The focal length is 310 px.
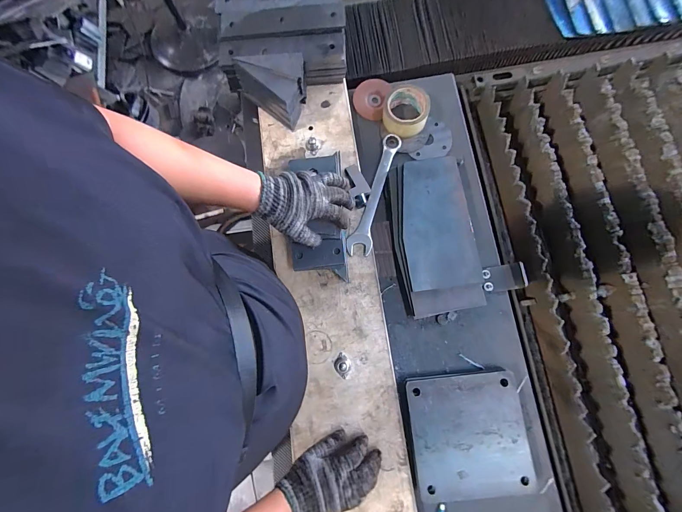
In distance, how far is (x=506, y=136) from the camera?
0.693 meters

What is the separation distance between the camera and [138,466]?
18.6 cm

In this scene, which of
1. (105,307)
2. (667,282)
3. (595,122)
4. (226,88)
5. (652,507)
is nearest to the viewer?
(105,307)

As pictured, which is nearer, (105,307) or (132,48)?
(105,307)

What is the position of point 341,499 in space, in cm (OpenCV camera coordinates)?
(0.2, 40.0, 51.6)

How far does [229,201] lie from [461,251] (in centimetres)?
42.9

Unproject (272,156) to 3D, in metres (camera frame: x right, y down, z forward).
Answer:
(-0.154, -0.223, 0.703)

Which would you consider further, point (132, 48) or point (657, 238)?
point (132, 48)

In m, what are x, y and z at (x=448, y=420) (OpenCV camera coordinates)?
(0.195, 0.297, 0.567)

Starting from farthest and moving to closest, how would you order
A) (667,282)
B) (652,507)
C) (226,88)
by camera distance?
(226,88) → (667,282) → (652,507)

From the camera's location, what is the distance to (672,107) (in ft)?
2.382

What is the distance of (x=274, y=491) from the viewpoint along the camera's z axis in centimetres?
50.7

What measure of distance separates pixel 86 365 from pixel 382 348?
499 millimetres

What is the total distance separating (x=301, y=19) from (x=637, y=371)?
3.271 ft

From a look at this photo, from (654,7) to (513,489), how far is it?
45.13 inches

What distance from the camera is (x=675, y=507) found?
592mm

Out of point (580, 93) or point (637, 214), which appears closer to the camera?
point (637, 214)

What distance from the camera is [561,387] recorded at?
2.080ft

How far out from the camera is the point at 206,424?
0.767 ft

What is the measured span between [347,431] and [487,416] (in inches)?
10.01

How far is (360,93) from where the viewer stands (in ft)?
2.386

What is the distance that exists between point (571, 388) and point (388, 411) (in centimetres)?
35.7

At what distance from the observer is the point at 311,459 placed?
1.739 ft
